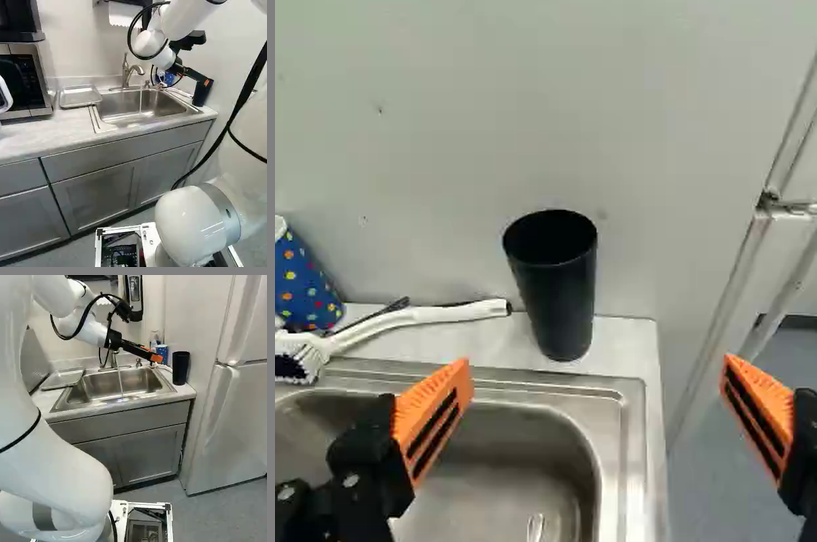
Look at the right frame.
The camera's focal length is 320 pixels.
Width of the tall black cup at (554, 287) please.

7.5 cm

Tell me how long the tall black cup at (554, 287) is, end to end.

17.7 cm

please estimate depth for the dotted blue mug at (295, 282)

37.5 cm

